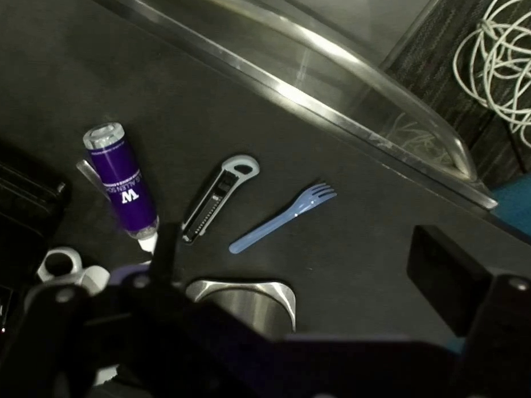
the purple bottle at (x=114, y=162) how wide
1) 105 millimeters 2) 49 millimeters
2)
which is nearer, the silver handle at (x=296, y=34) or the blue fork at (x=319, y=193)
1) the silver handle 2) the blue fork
1)
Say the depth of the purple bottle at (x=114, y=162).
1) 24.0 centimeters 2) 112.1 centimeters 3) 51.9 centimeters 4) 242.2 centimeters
3)
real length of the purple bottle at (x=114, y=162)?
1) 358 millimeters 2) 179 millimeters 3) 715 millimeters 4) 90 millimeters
2)
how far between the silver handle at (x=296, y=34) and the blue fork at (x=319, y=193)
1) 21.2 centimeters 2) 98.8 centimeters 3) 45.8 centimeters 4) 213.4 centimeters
1)
